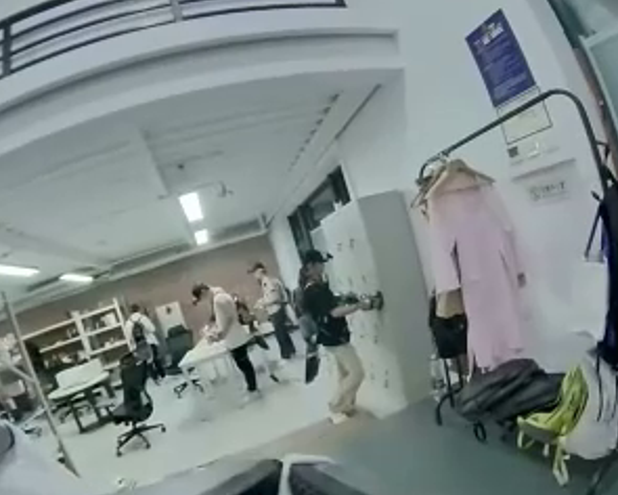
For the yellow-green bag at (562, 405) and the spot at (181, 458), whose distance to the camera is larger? the spot at (181, 458)
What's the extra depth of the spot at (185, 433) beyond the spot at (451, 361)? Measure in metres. roughly 1.12 m
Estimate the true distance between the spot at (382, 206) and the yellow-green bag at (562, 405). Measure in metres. roughly 1.95 m
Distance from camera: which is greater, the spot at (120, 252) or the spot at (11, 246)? the spot at (120, 252)
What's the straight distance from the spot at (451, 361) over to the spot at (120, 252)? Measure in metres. roughly 4.93 m
